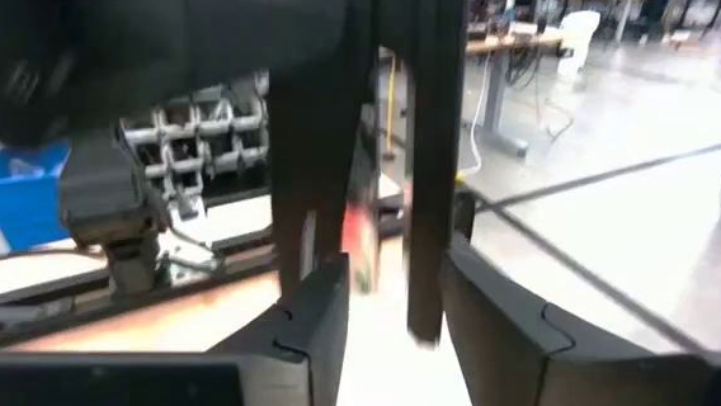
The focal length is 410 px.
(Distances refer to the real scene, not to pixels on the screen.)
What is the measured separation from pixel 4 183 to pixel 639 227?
9.590ft

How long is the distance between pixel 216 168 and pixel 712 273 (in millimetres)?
2317

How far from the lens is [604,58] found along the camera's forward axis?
17.132 ft

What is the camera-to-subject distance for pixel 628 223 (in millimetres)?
2135

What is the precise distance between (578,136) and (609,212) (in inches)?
44.09

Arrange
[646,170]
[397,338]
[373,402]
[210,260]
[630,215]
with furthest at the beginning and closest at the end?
[646,170]
[630,215]
[210,260]
[397,338]
[373,402]

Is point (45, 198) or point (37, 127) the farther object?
point (45, 198)

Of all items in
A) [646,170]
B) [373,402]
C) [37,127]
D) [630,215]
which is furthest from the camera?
[646,170]

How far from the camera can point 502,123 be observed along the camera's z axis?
11.114 ft

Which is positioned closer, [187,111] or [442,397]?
[442,397]

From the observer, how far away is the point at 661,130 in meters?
3.259

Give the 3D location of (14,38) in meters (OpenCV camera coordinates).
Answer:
(-0.068, -0.032, 0.078)

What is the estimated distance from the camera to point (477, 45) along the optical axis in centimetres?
234.6

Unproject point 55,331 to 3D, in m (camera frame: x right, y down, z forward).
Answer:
(-0.311, 0.131, 0.411)

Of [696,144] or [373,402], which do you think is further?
[696,144]

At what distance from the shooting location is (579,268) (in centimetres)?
182.8

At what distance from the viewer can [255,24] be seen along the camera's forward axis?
0.282ft

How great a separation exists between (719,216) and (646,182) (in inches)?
16.48

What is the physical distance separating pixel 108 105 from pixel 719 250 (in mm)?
2542

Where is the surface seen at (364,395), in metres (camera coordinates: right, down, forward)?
(0.004, 0.165, 0.353)

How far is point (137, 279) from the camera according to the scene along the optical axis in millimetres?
432

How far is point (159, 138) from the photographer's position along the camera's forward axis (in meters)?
1.835

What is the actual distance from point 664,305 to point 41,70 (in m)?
2.057
